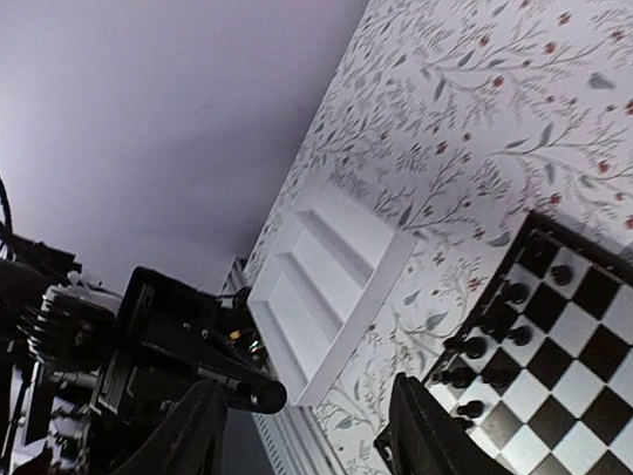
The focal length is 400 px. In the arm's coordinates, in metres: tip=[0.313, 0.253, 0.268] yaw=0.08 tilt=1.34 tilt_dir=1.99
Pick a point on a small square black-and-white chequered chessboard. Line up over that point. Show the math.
Small square black-and-white chequered chessboard: pixel (585, 406)
Where the gripper would land: (597, 396)
Offset right in the picture ≈ -0.011 m
Offset up in the picture ≈ -0.003 m
Picture right, in the arm's axes = (cos(yaw), sin(yaw)) = (cos(0.08), sin(0.08)) = (0.997, 0.080)
Picture up, in the arm's axes = (-sin(yaw), cos(yaw)) = (-0.080, 0.997)
Move = offset right × picture right + offset up × picture up = -0.011 × (0.997, 0.080) + (-0.003) × (-0.080, 0.997) = (-0.011, -0.004) m
Goal = tip + move = (0.313, 0.253) + (-0.011, -0.004) = (0.302, 0.249) m
Distance to move = √((-0.011)² + (-0.004)²) = 0.012 m
Lined up before moving (within 0.02 m)? 0.012 < 0.02, so yes
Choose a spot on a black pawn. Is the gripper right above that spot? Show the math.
Black pawn: pixel (562, 272)
Where the gripper would land: (597, 396)
Offset right in the picture ≈ 0.004 m
Offset up in the picture ≈ 0.100 m
Picture right, in the arm's axes = (cos(yaw), sin(yaw)) = (cos(0.08), sin(0.08)) = (0.997, 0.080)
Picture up, in the arm's axes = (-sin(yaw), cos(yaw)) = (-0.080, 0.997)
Move = offset right × picture right + offset up × picture up = 0.004 × (0.997, 0.080) + 0.100 × (-0.080, 0.997) = (-0.004, 0.100) m
Goal = tip + move = (0.313, 0.253) + (-0.004, 0.100) = (0.309, 0.353) m
Distance to move = √((-0.004)² + 0.100²) = 0.100 m
Lined up (within 0.02 m)? 0.100 ≥ 0.02, so no
